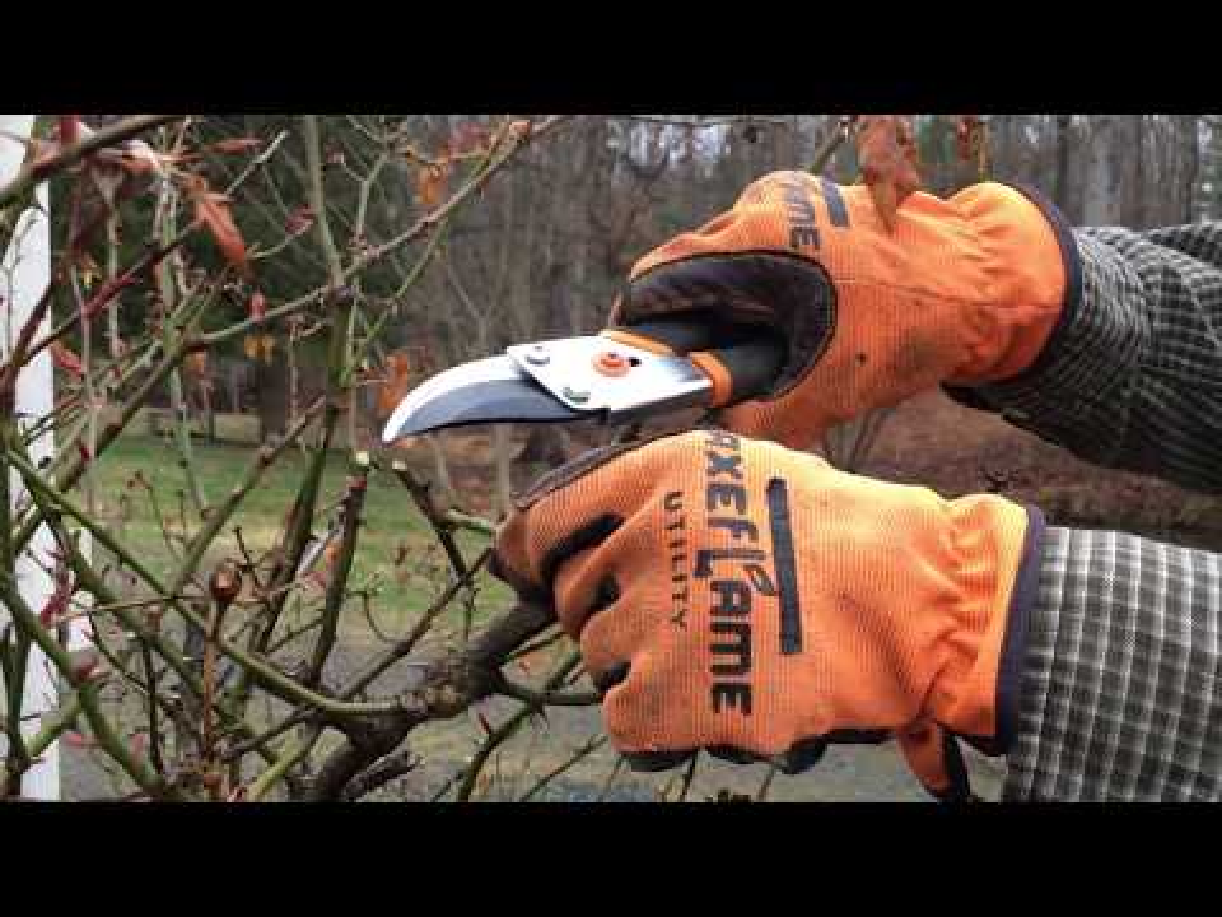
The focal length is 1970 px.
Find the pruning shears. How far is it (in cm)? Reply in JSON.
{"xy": [602, 378], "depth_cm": 74.7}
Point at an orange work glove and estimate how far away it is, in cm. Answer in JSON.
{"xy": [780, 599], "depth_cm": 64.4}
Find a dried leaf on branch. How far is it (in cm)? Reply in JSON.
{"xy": [889, 161], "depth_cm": 77.2}
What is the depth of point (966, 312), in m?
0.81
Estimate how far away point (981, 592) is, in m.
0.66
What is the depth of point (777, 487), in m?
0.66
